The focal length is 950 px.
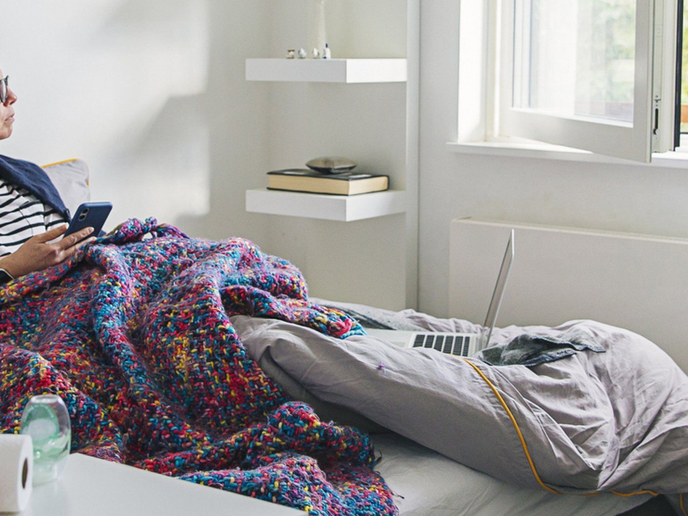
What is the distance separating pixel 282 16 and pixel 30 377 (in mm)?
2022

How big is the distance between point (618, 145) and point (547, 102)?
1.56ft

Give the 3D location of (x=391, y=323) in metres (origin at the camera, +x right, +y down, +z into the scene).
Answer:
(0.11, 0.15, 2.12)

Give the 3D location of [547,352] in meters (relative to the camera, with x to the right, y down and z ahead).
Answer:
(0.36, 0.17, 1.70)

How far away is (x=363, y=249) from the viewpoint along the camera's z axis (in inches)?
117

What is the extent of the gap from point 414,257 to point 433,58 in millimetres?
595

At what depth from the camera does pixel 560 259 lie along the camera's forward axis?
244 centimetres

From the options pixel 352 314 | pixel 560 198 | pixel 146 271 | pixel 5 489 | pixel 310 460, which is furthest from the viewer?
pixel 560 198

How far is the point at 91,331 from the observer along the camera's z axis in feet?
5.06

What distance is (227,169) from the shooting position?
3052 millimetres

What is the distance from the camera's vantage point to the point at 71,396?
1345 millimetres

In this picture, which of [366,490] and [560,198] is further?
[560,198]

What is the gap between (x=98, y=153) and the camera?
2626 millimetres

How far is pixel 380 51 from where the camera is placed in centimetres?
285

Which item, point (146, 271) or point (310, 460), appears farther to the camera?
point (146, 271)

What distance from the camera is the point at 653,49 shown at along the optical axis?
1.95m

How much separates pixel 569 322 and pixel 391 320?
39 cm

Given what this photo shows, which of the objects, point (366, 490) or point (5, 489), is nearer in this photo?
point (5, 489)

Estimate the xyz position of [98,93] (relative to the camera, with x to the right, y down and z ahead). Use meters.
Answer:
(-0.69, -0.46, 2.61)

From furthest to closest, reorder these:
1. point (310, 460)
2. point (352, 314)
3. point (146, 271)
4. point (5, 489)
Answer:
point (352, 314) > point (146, 271) > point (310, 460) > point (5, 489)

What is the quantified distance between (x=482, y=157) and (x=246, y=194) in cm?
72

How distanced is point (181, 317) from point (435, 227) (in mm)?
1502

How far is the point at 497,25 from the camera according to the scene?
2.77 m
